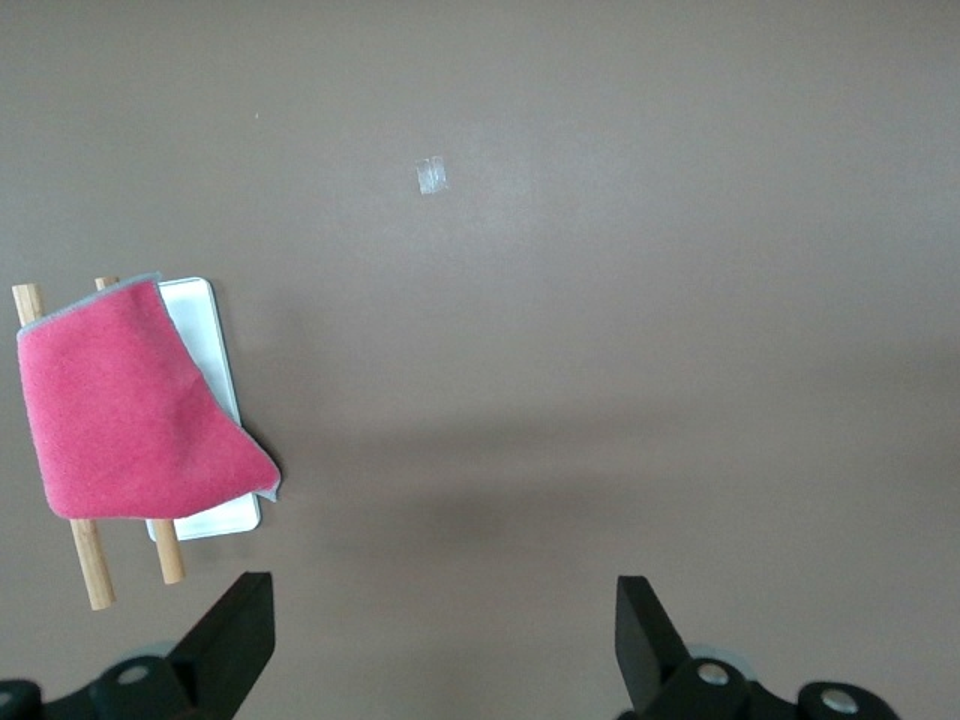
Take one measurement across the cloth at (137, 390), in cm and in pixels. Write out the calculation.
Physical size ≈ 18.5 cm
Opposite edges: (110, 288), (172, 518)
Size in pixels = sqrt((172 - 110)^2 + (518 - 288)^2) = 238 px
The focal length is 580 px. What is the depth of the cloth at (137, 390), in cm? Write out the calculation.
Depth = focal length * physical size / size in pixels = 580 * 18.5 / 238 = 45.1 cm
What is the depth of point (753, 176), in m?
0.52
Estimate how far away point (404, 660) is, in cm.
57.9
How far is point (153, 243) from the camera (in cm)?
53.0
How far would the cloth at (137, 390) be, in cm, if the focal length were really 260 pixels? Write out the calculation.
Depth = focal length * physical size / size in pixels = 260 * 18.5 / 238 = 20.2 cm
